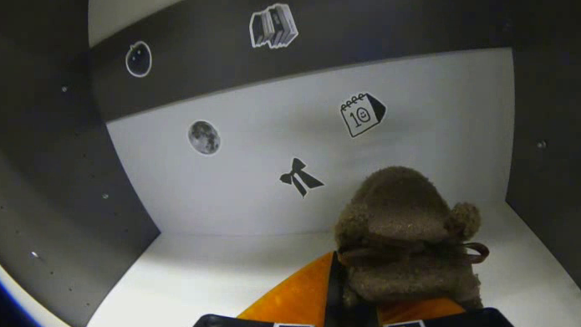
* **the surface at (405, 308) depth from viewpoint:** 8.3 cm
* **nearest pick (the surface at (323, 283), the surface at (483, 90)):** the surface at (323, 283)
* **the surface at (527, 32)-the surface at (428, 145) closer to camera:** the surface at (527, 32)
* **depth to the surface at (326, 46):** 21.8 cm
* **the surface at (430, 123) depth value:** 23.1 cm
